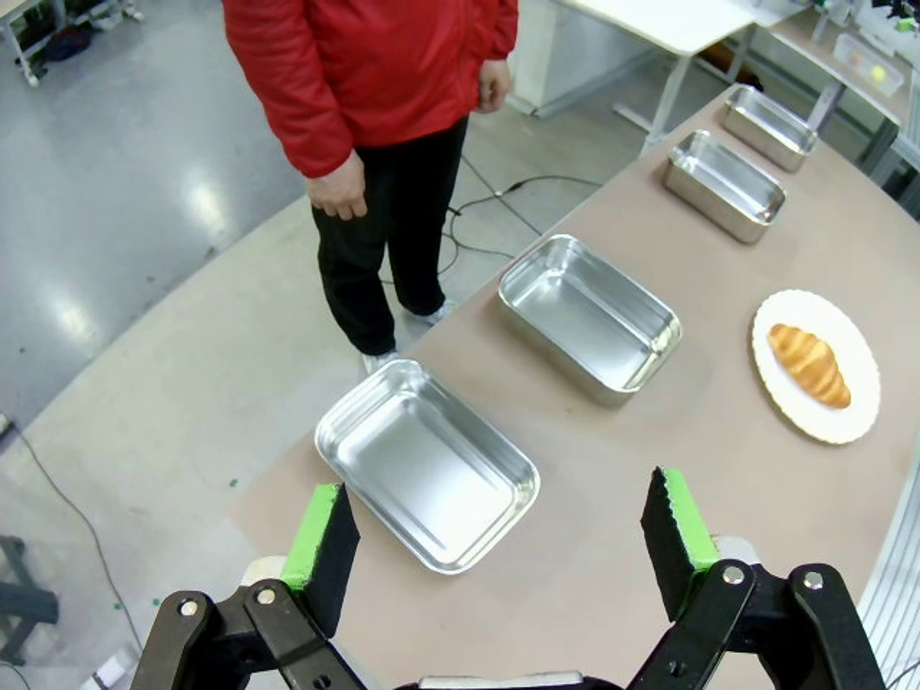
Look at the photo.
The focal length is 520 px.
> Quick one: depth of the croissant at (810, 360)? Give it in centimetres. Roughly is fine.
approx. 53 cm
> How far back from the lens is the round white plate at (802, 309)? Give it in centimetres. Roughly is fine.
approx. 60 cm
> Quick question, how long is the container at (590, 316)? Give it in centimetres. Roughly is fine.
approx. 19 cm
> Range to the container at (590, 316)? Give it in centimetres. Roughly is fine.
approx. 59 cm
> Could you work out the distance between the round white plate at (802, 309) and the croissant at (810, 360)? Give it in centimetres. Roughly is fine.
approx. 11 cm
